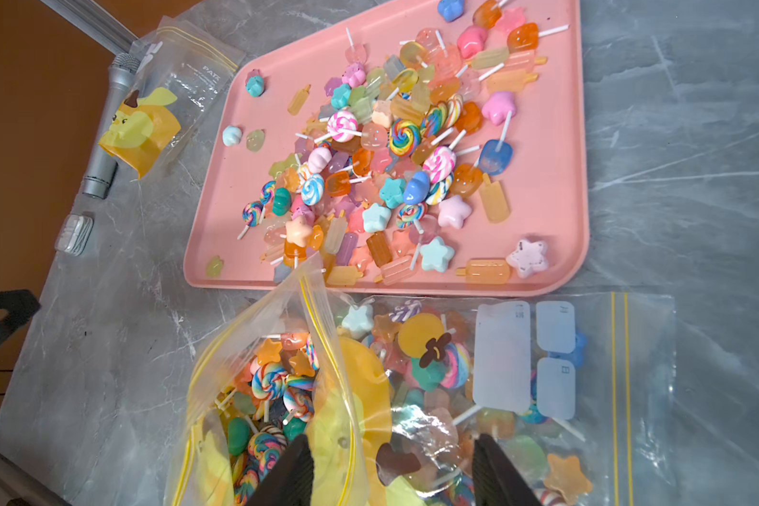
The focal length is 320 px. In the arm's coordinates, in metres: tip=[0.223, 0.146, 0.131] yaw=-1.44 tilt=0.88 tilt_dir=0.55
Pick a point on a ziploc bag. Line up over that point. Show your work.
Ziploc bag: pixel (639, 366)
Spot straight below the gripper: (471, 421)
Gap right in the image ≈ 0.084 m
Gap up in the image ≈ 0.026 m
Image right, in the arm's axes = (cos(yaw), sin(yaw)) = (cos(-1.44), sin(-1.44)) = (0.130, -0.991)
Image up, in the arm's axes = (-sin(yaw), cos(yaw)) = (0.991, 0.130)
Move = gap right × image right + gap up × image up = 0.084 × (0.130, -0.991) + 0.026 × (0.991, 0.130) = (0.037, -0.080) m
New position = tip + move = (0.223, 0.146) + (0.037, -0.080) = (0.260, 0.066) m
Length of the move = √(0.037² + (-0.080)²) = 0.088 m
Lined up before the move (within 0.02 m)? 0.088 ≥ 0.02, so no
